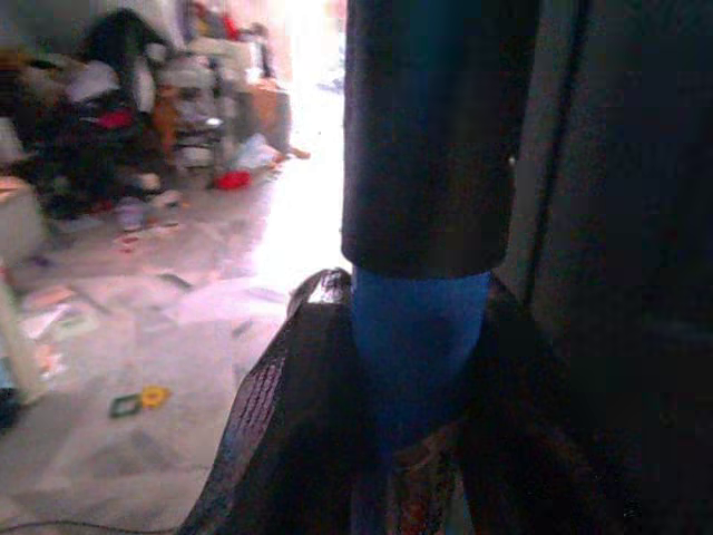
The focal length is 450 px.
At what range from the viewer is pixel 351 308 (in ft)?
0.23

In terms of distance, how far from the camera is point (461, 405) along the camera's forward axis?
69 millimetres

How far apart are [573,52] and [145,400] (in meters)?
1.22

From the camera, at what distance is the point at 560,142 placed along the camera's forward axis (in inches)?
18.08

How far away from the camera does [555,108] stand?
447 mm

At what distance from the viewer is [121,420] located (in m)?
1.13

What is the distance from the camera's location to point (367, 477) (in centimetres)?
7.4

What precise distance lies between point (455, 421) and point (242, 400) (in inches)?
1.26

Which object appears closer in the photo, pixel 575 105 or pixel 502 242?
pixel 502 242

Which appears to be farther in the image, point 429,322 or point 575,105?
point 575,105

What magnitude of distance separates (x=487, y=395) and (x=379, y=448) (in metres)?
0.02

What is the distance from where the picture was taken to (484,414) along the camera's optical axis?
0.06 metres

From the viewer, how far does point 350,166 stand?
0.205ft

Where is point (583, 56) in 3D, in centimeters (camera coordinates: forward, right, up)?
(42.3, 21.1, 19.2)

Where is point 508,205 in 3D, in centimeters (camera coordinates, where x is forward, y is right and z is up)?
(6.3, 2.1, 0.8)

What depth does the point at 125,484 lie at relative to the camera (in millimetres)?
965

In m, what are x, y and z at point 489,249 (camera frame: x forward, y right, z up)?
(0.062, 0.018, 0.002)
